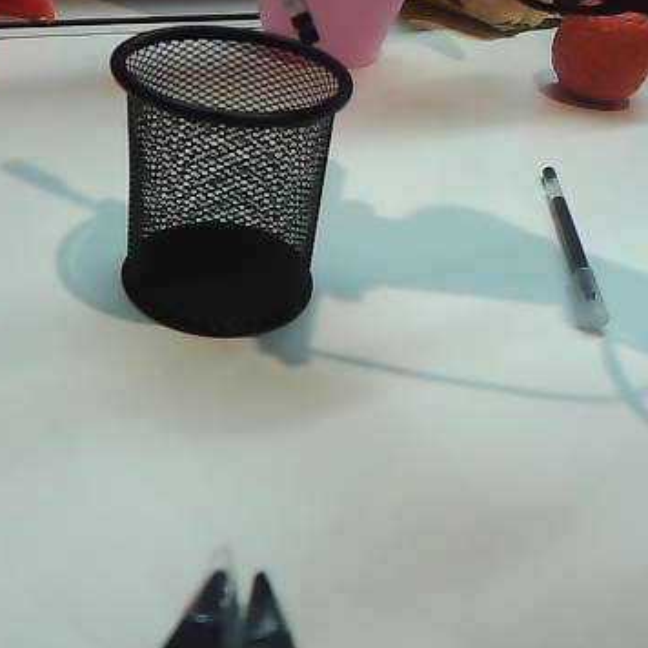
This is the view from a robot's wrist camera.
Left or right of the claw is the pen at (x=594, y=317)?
right

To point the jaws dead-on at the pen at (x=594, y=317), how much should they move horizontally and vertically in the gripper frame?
13.5 cm to the right; 12.3 cm down

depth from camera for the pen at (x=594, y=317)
38.1 cm

